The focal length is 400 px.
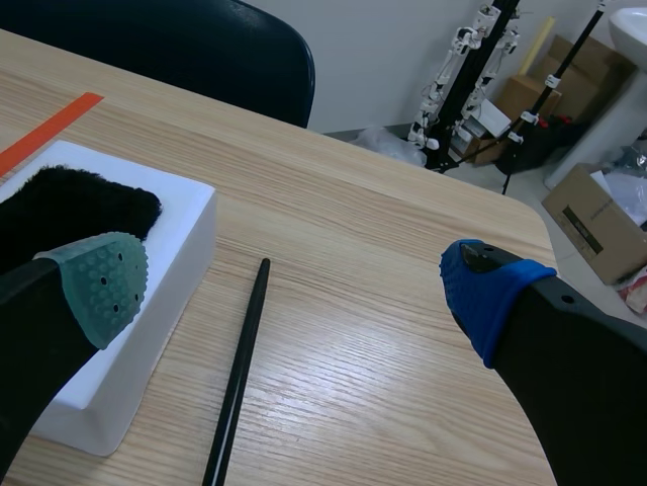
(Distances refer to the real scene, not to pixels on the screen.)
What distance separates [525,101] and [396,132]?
2.006 feet

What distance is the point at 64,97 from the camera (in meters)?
0.41

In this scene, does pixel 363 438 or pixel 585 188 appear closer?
pixel 363 438

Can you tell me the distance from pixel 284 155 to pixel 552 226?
1791 mm

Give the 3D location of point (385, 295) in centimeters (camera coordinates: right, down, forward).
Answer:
(4.9, 4.8, 35.0)

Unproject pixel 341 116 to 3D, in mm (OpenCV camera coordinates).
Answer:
(46, -512, 1636)

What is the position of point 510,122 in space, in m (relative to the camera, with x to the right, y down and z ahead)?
(0.807, -0.533, 1.761)

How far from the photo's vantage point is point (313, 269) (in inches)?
13.66

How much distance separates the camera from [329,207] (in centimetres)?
40.4

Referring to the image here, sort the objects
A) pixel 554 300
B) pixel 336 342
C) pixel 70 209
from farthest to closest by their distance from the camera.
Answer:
pixel 336 342, pixel 70 209, pixel 554 300

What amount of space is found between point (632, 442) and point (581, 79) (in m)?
2.28

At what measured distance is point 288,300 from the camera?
0.32 metres

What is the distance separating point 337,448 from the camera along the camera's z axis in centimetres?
25.9

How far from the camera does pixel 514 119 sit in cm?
187.1

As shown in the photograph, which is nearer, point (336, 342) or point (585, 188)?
point (336, 342)

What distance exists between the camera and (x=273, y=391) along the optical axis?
0.891 ft

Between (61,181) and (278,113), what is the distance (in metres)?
0.31

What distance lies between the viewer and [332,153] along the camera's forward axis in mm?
464

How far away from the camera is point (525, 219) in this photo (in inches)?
18.78

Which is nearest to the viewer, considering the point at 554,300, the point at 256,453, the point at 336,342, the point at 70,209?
the point at 554,300

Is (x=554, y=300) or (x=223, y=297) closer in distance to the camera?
(x=554, y=300)

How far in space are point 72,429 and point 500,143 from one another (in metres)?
1.99

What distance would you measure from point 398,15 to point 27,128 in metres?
1.33
